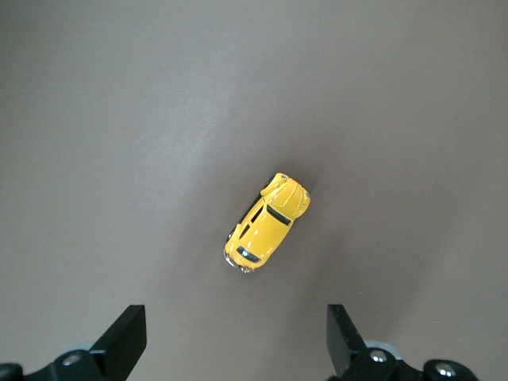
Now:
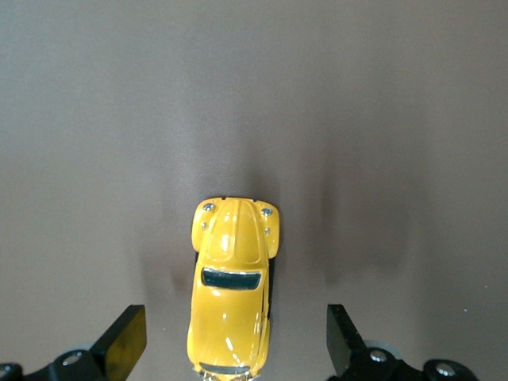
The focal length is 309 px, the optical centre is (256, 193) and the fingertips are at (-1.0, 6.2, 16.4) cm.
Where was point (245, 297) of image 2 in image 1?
[280, 227]
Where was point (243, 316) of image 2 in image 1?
[275, 235]
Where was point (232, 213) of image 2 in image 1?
[293, 187]
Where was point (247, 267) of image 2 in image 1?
[286, 215]
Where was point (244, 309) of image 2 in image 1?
[277, 232]
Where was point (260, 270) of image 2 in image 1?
[291, 219]
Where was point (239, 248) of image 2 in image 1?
[288, 205]
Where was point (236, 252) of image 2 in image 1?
[286, 205]
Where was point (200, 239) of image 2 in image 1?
[271, 190]
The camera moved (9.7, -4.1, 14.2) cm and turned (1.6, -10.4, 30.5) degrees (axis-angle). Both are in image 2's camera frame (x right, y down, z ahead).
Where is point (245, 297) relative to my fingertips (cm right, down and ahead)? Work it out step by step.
Same point in image 1: (280, 227)
Lens distortion: small
With the camera's turn undone = (280, 227) rotated by (-1.6, 10.4, -30.5) degrees = (352, 204)
Shift in x = 352 - 245 = 107 px
Pixels from centre = 352 - 256 = 96 px
Depth = (focal length * move right - pixels from centre * move ahead) / shift = (309 * 9.7 - 96 * 14.2) / 107 = (2997.3 - 1363.2) / 107 = 1634.1 / 107 = 15.3 cm
Right of the camera = (x - centre x) * depth / focal length = (245 - 256) * 15.3 / 309 = -0.5 cm
Down from the camera = (y - centre y) * depth / focal length = (297 - 193) * 15.3 / 309 = 5.1 cm
Offset = (right, down, depth) - fingertips = (-0.5, 5.1, 15.3) - (-1.0, 6.2, 16.4) = (0.5, -1.1, -1.1) cm
Is that point where the fingertips would close? maybe
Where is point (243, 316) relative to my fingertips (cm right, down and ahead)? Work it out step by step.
Same point in image 1: (275, 235)
Lens distortion: small
With the camera's turn undone = (275, 235) rotated by (-1.6, 10.4, -30.5) degrees = (352, 214)
Shift in x = 352 - 243 = 109 px
Pixels from centre = 352 - 256 = 96 px
Depth = (focal length * move right - pixels from centre * move ahead) / shift = (309 * 9.7 - 96 * 14.2) / 109 = (2997.3 - 1363.2) / 109 = 1634.1 / 109 = 15.0 cm
Right of the camera = (x - centre x) * depth / focal length = (243 - 256) * 15.0 / 309 = -0.6 cm
Down from the camera = (y - centre y) * depth / focal length = (316 - 193) * 15.0 / 309 = 6.0 cm
Offset = (right, down, depth) - fingertips = (-0.6, 6.0, 15.0) - (-1.0, 6.2, 16.4) = (0.4, -0.2, -1.4) cm
Is that point where the fingertips would close? yes
